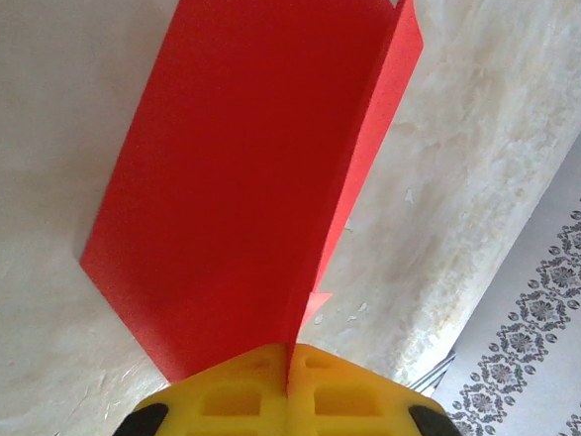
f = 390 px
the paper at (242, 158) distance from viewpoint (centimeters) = 10.4
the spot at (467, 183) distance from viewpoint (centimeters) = 26.6
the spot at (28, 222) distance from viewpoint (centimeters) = 7.4
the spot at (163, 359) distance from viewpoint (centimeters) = 11.9
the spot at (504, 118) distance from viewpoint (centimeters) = 25.9
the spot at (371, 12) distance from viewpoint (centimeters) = 11.5
